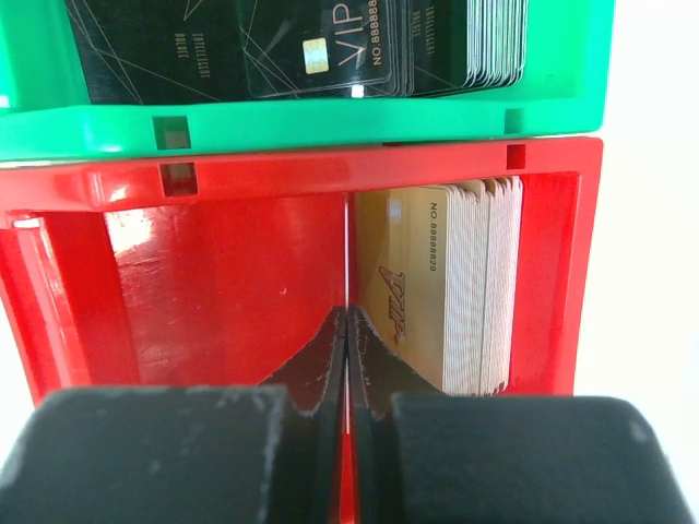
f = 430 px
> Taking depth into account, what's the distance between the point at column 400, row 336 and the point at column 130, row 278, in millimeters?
112
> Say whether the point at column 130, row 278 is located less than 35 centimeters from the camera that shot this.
yep
